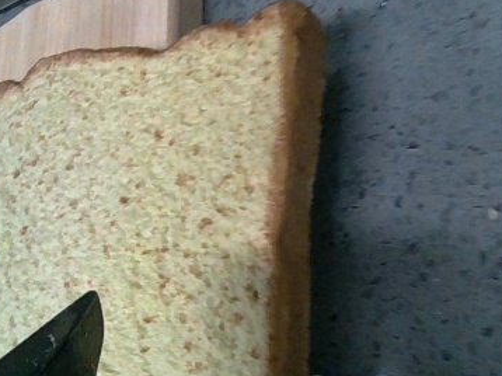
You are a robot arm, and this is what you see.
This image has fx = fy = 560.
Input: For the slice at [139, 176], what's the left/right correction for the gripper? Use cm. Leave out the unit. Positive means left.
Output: +4.4
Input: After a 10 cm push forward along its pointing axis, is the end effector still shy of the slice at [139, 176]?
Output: No
